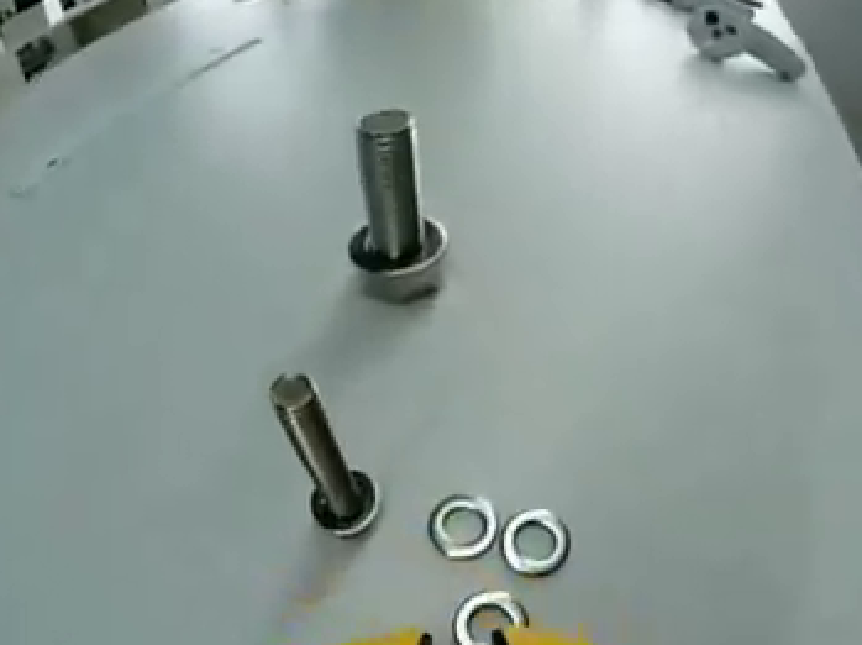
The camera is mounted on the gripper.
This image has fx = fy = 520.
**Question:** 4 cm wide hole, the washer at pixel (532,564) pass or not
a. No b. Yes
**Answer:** b

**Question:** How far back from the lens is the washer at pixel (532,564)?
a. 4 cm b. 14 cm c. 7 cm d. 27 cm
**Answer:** b

